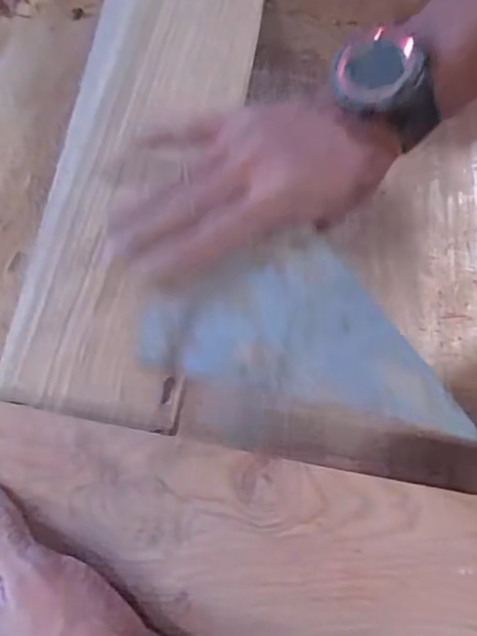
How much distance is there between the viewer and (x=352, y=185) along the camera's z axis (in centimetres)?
33.0

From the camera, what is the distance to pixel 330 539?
0.315 meters

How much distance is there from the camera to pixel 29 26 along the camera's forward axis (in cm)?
50.2

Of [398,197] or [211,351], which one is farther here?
[398,197]

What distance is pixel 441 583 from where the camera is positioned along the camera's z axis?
12.12 inches

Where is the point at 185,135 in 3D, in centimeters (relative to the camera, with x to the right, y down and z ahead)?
(-3.3, -11.4, 35.4)

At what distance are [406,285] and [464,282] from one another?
0.150 ft

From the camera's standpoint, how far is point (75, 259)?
1.191 feet

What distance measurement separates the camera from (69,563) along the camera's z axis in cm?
29.8

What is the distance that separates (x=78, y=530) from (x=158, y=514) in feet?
0.147

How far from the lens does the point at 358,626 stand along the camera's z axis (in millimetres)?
305

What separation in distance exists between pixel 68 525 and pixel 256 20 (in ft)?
1.149

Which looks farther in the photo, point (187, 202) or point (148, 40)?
point (148, 40)

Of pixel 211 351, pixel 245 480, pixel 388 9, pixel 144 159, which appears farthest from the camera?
pixel 388 9

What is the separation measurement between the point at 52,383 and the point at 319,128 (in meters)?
0.218

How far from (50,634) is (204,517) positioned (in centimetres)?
9.1

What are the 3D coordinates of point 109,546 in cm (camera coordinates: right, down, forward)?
(-7.0, 12.4, 31.9)

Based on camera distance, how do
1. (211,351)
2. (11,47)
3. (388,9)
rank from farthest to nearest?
(11,47)
(388,9)
(211,351)

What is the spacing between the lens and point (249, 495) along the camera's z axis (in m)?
0.321

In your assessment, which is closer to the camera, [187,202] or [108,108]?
[187,202]

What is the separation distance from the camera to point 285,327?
291mm

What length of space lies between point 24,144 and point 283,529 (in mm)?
367

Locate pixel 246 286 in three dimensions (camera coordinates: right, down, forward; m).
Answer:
(0.004, -0.016, 0.300)
